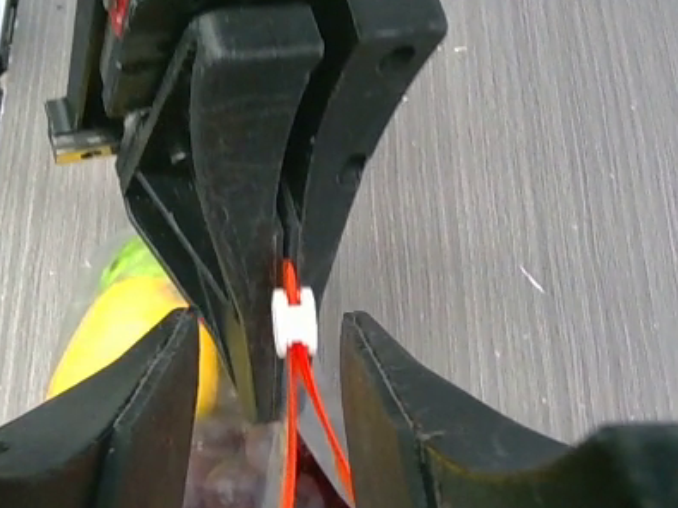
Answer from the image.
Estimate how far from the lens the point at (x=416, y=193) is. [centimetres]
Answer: The point at (x=416, y=193) sits about 48.6 centimetres away.
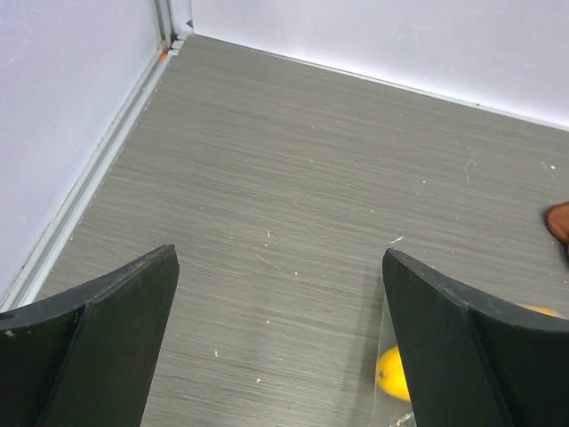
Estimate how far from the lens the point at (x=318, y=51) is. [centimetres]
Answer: The point at (x=318, y=51) sits about 66.0 centimetres away.
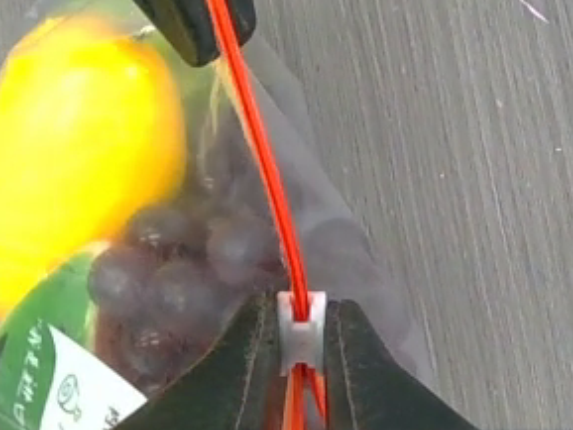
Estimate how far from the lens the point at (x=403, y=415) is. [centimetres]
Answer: The point at (x=403, y=415) sits about 8.7 centimetres away.
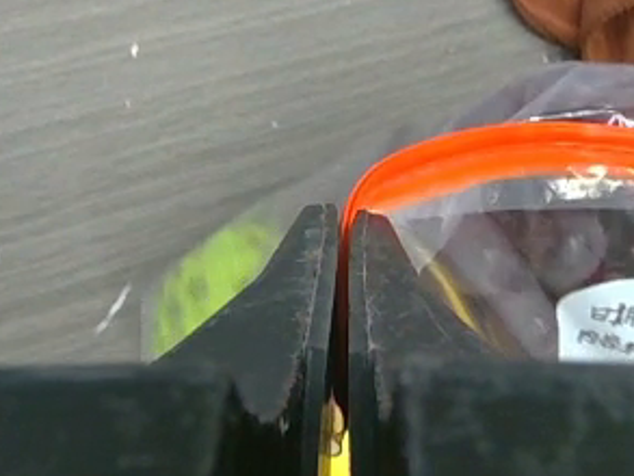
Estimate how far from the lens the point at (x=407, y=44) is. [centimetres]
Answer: The point at (x=407, y=44) sits about 43.3 centimetres away.
